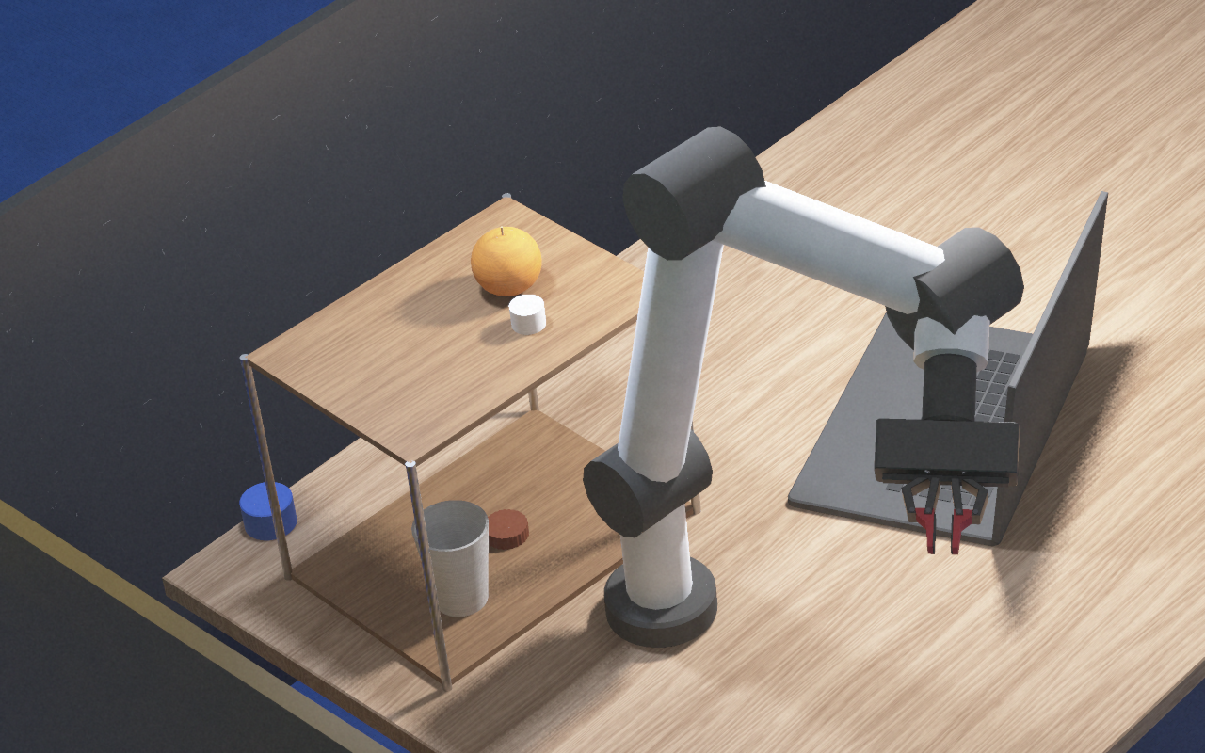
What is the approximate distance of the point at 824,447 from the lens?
11.647 feet

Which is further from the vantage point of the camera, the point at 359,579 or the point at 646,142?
the point at 646,142

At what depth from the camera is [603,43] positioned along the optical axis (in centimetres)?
420.3

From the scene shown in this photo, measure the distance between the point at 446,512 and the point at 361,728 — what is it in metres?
0.85

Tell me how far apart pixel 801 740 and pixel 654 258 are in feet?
1.79

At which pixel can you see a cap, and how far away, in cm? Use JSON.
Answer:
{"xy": [507, 529], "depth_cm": 347.1}

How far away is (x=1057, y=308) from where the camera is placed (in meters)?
3.39

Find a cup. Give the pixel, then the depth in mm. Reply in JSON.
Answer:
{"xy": [457, 554], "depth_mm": 3324}

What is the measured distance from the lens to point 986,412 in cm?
357.0

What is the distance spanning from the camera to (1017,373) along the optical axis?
328.2 cm

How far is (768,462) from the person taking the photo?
355.7 cm

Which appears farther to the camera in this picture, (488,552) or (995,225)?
(995,225)

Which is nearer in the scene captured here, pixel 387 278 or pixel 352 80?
pixel 387 278

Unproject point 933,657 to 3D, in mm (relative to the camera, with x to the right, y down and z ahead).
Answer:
(339, 288, 3293)

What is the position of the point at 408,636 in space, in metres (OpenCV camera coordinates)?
(-0.204, 0.273, 3.376)

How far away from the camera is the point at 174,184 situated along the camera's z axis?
12.195 feet

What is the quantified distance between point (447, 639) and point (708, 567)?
29.2 centimetres

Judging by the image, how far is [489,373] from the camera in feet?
10.61

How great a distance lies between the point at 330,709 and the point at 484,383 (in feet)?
3.57
